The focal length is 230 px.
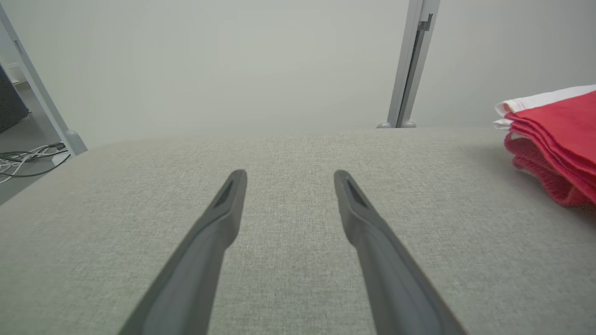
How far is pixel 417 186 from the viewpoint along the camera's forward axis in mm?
217

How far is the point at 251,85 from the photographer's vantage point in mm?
583

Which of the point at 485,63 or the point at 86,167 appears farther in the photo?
the point at 485,63

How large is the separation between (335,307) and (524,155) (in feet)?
0.75

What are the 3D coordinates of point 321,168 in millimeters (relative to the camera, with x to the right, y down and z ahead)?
(25, 8, 252)

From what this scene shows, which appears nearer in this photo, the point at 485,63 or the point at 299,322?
the point at 299,322

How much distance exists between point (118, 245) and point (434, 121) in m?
0.71

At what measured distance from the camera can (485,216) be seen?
0.599ft

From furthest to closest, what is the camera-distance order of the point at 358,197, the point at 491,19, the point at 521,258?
the point at 491,19
the point at 521,258
the point at 358,197

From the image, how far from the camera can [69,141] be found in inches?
27.06

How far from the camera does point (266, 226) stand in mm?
187

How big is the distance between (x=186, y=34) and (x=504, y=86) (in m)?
0.80

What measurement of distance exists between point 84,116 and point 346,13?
2.532ft

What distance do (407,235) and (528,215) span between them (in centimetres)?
10.9

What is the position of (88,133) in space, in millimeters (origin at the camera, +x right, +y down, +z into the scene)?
(-646, -86, 675)

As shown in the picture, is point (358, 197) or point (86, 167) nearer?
point (358, 197)

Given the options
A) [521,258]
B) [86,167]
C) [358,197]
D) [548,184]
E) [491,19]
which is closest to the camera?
[358,197]

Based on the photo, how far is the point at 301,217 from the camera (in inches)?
7.55

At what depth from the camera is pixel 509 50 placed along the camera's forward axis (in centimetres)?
52.0

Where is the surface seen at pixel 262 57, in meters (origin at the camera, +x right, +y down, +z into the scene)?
(-0.085, -0.248, 0.543)

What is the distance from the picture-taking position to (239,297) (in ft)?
0.46

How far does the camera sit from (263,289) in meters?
0.14

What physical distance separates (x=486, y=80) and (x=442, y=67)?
0.13m
